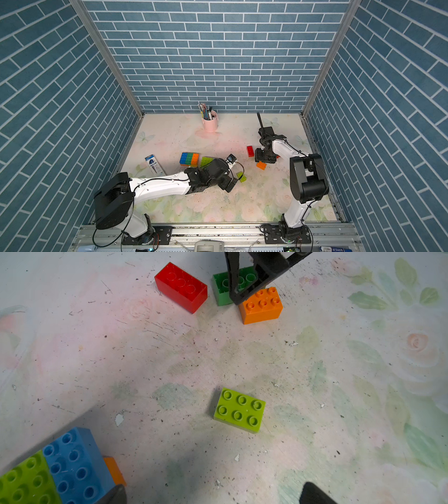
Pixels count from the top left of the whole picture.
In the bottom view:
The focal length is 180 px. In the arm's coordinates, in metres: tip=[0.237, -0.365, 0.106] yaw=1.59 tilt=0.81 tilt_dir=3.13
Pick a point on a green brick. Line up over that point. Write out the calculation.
Green brick: pixel (220, 292)
Spot straight below the gripper: (211, 469)
Offset right in the picture: about 0.011 m
Offset up in the picture: about 0.192 m
Picture right, in the arm's axes = (cos(yaw), sin(yaw)) = (cos(1.59), sin(1.59)) = (-0.019, 1.000)
Picture up, in the arm's axes = (-sin(yaw), cos(yaw)) = (-1.000, -0.019)
Move = offset right * picture right + offset up * picture up = 0.011 * (-0.019, 1.000) + 0.192 * (-1.000, -0.019) = (-0.192, 0.007) m
Goal = tip + move = (0.237, -0.365) + (-0.192, 0.007) = (0.045, -0.358) m
Distance to move = sqrt((-0.192)^2 + 0.007^2) = 0.192 m
Already lined up (within 0.02 m)? 0.192 >= 0.02, so no
